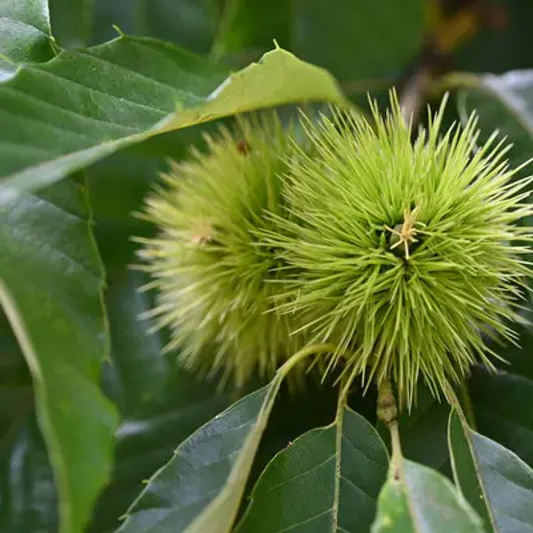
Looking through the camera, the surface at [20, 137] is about 21.9 cm away.
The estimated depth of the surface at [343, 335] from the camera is 25.6 cm.
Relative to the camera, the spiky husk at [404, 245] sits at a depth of 25.1 cm.
